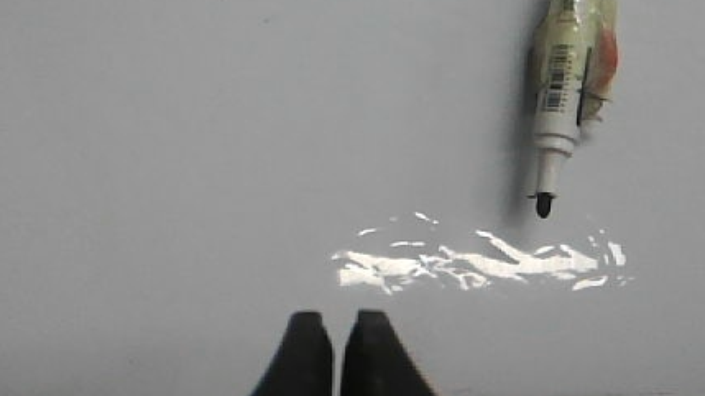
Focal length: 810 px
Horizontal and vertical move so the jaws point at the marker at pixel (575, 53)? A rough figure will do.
right 3 in, then up 0 in

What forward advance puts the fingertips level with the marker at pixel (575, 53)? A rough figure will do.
6 in

